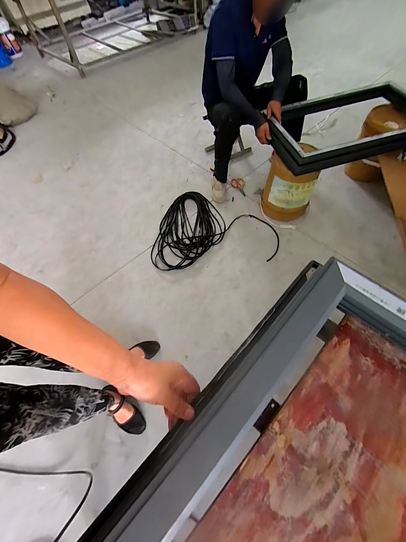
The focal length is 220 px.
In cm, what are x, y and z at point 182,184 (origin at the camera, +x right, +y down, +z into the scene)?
(-15.4, -63.7, 160.8)

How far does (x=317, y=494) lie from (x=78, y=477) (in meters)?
0.996

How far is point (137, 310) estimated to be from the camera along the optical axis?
1233 millimetres

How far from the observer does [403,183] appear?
1.253 metres

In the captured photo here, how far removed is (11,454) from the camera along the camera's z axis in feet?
2.958

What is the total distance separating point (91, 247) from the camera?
1.431 m

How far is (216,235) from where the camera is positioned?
1.366 metres

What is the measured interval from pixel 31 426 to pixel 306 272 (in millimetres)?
722

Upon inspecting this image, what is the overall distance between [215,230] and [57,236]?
114.1 centimetres

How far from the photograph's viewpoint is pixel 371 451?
292 millimetres

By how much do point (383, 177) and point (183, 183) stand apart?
127.3 cm

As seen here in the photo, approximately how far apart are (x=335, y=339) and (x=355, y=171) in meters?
1.480

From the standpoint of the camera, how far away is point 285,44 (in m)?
1.209

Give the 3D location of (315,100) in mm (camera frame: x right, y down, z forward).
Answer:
(647, -980, 1254)

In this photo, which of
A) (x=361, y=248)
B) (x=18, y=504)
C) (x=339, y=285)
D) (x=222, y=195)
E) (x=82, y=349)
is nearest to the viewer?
(x=82, y=349)

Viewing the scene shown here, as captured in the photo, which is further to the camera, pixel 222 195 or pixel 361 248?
pixel 222 195

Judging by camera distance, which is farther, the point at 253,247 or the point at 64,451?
the point at 253,247

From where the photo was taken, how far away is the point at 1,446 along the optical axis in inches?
18.27

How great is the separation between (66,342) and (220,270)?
1041 mm

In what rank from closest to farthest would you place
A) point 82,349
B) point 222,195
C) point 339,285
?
1. point 82,349
2. point 339,285
3. point 222,195

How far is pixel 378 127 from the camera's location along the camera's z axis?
127.6 centimetres

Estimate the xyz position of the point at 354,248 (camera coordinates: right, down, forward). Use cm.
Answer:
(84.8, -12.8, 121.7)

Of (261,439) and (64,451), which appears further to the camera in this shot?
(64,451)
